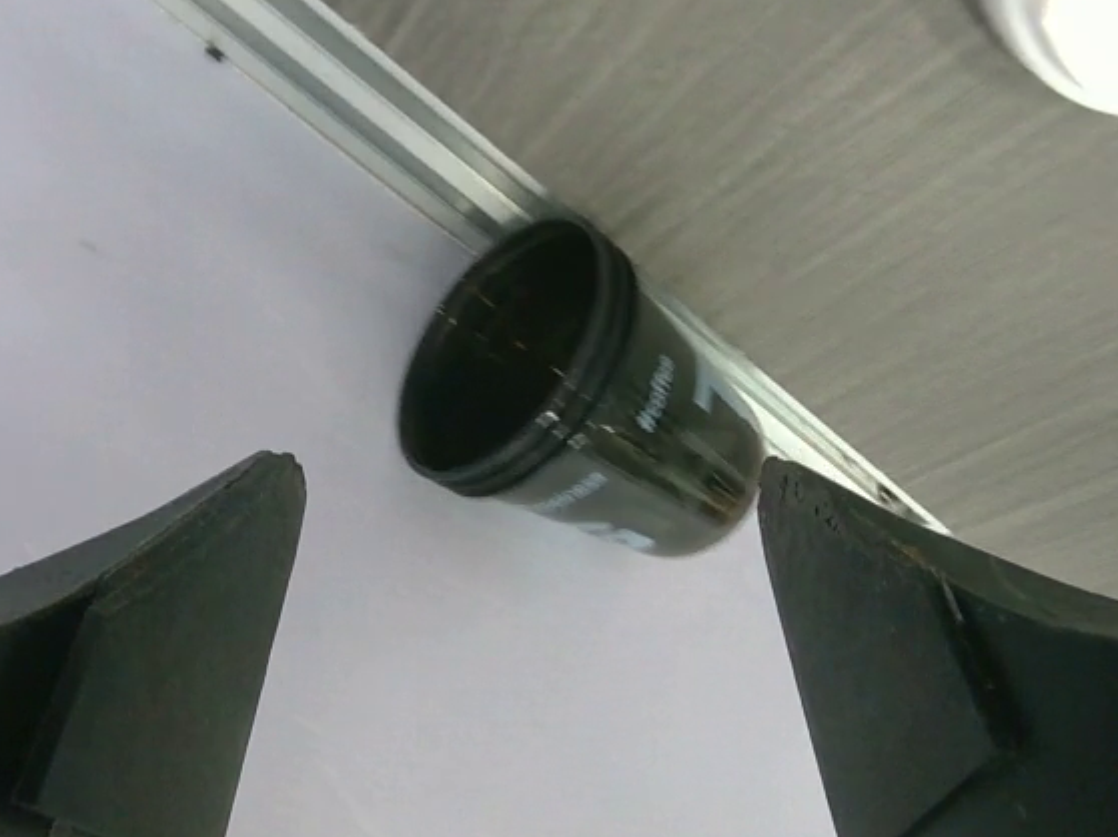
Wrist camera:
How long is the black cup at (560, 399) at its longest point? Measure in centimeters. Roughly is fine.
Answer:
It measures roughly 12 cm.
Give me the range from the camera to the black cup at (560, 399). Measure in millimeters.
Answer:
That's 205 mm.
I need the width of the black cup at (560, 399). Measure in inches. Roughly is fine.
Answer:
Somewhere near 3 in.
